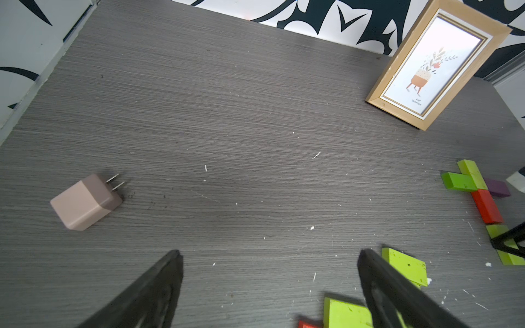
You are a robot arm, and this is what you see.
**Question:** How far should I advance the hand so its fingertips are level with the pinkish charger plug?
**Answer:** 3.7 inches

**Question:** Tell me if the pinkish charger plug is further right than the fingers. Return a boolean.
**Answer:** False

